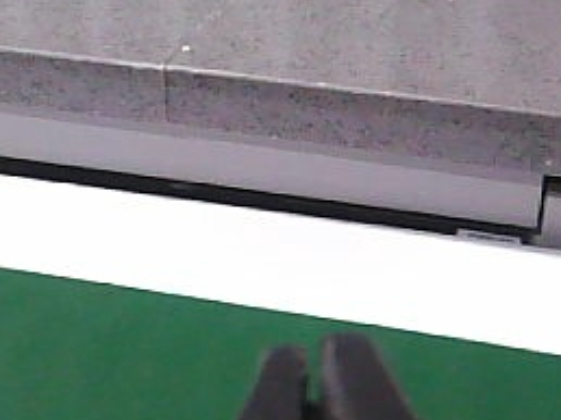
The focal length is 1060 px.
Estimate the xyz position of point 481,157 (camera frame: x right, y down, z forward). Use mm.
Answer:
(109, -28, 570)

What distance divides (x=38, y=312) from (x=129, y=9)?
274 millimetres

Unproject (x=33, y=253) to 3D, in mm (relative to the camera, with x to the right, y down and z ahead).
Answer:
(-135, 23, 592)

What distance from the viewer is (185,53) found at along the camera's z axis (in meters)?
0.606

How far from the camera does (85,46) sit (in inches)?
24.20

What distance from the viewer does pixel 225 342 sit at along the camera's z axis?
424 millimetres

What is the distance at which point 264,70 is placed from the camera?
588 millimetres

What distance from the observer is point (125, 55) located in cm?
60.4

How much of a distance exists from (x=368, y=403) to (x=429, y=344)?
33.6 cm

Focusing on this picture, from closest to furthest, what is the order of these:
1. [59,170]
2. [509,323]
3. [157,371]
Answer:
[157,371] < [509,323] < [59,170]

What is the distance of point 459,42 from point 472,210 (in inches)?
3.95

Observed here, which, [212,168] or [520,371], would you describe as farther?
[212,168]

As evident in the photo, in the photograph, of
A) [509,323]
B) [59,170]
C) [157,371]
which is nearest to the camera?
[157,371]

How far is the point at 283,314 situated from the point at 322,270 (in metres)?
0.148

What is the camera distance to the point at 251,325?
432 millimetres

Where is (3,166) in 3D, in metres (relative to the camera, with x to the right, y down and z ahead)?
(-0.170, -0.027, 0.661)

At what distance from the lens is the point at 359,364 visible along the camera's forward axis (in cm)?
10.7

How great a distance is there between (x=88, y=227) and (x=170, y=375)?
22.1cm

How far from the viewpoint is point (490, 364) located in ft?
1.364

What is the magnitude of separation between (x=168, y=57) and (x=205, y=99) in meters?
0.033

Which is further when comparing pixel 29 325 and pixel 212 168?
pixel 212 168

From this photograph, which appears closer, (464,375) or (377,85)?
(464,375)

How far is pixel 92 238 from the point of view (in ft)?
1.979
